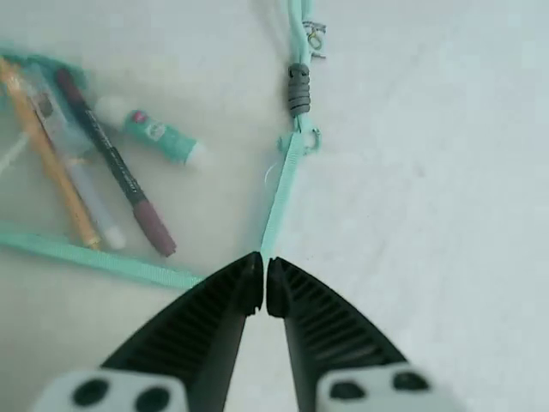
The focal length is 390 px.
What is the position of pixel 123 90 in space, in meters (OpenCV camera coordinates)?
(-0.110, -0.080, 0.269)

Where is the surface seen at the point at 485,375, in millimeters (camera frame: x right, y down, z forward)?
(150, 125, 287)

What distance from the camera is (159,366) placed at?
0.081 meters

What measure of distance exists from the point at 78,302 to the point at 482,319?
28.7cm

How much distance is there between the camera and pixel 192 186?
0.885ft

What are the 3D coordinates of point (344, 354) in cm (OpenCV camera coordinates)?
(1.4, 3.4, 8.8)

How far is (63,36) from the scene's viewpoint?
267 mm

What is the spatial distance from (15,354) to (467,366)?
30.8cm

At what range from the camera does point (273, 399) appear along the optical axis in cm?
26.1

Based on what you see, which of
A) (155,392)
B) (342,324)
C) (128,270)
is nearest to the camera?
(155,392)

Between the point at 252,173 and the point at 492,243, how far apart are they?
194 mm

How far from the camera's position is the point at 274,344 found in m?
0.266

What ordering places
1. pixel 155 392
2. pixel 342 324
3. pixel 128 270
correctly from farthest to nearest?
pixel 128 270 → pixel 342 324 → pixel 155 392

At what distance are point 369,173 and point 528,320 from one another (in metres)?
0.168

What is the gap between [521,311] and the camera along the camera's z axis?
29.9 centimetres

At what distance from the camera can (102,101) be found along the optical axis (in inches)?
10.46

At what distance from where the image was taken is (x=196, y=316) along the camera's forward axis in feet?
0.324

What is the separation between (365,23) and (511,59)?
12.9cm

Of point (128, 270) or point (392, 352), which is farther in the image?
point (128, 270)

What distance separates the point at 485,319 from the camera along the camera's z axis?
29.4cm

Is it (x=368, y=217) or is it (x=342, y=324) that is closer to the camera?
(x=342, y=324)

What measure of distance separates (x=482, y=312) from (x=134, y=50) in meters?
0.319

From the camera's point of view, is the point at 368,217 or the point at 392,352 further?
the point at 368,217
